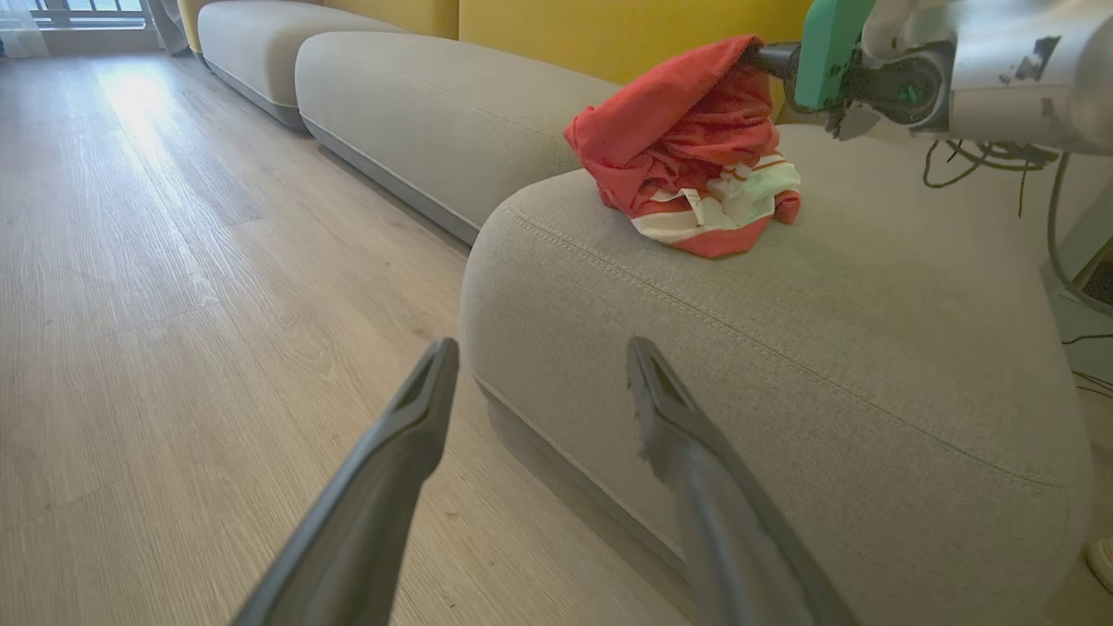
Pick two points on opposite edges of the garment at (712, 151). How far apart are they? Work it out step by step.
Physical size: about 14.0 cm
Opposite edges: (617, 209), (768, 118)
Size in pixels = sqrt((768 - 617)^2 + (209 - 118)^2) = 176 px
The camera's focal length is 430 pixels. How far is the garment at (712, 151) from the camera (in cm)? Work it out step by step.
Distance = focal length * physical size / size in pixels = 430 * 14.0 / 176 = 34.2 cm
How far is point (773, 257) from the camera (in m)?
0.362
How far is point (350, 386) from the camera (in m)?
0.647
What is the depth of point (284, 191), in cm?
115.0
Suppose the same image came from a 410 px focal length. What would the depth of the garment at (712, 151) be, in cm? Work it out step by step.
Distance = focal length * physical size / size in pixels = 410 * 14.0 / 176 = 32.6 cm
